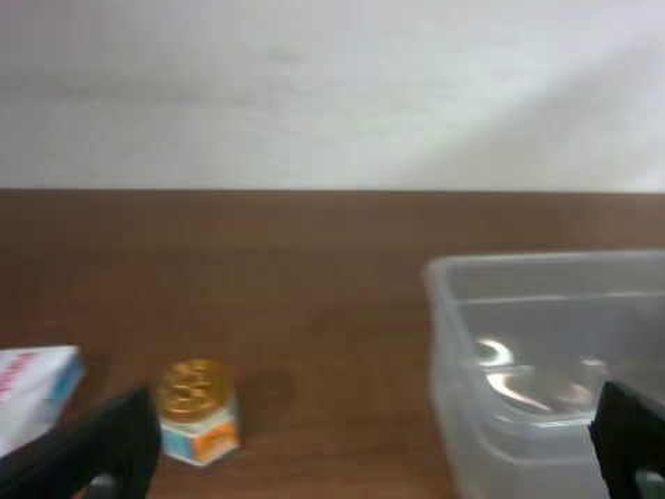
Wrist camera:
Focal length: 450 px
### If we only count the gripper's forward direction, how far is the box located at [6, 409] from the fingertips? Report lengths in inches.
4.6

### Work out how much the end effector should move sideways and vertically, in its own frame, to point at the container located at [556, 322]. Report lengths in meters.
0.127 to the right, then 0.120 down

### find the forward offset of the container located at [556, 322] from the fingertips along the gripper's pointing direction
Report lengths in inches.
7.9

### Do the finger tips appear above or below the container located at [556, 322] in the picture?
below

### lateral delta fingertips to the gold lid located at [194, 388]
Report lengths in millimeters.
105 to the left

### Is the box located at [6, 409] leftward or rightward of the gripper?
left

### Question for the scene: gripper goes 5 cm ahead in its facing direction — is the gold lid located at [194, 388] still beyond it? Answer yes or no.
yes

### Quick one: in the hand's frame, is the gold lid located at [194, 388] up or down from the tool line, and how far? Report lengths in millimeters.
109 down

